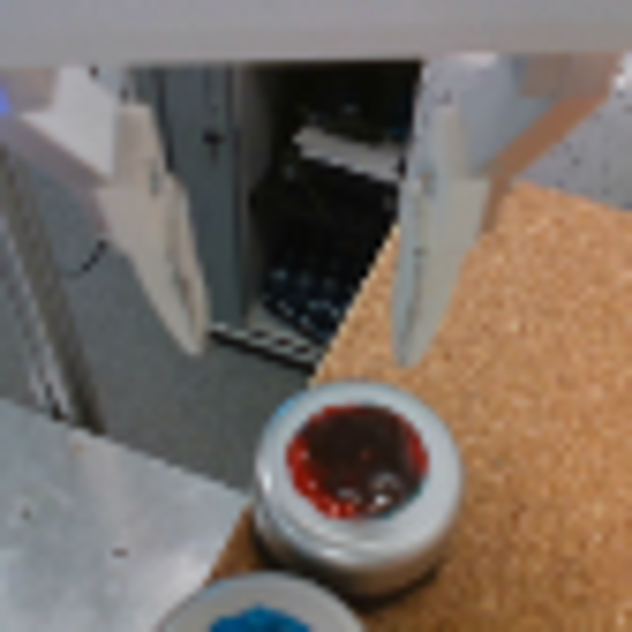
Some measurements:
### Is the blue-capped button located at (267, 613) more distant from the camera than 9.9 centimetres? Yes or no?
yes

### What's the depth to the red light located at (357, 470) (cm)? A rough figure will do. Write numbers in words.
twenty-four centimetres

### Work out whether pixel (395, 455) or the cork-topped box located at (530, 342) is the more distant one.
the cork-topped box located at (530, 342)

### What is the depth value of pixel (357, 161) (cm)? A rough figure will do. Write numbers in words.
one hundred forty-eight centimetres

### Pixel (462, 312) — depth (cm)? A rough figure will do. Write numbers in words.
thirty-four centimetres

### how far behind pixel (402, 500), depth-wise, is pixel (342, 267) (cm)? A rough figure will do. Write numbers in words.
one hundred sixty-two centimetres

